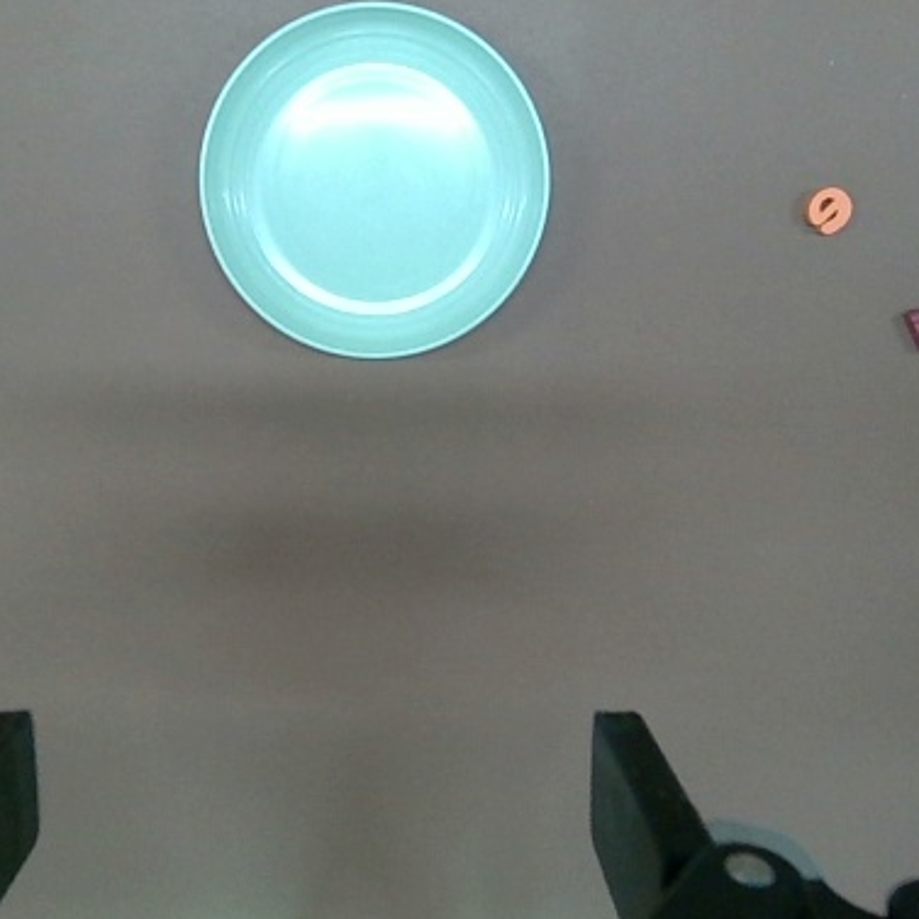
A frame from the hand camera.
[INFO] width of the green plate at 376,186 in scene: 19.4 cm.
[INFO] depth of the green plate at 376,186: 54.9 cm.
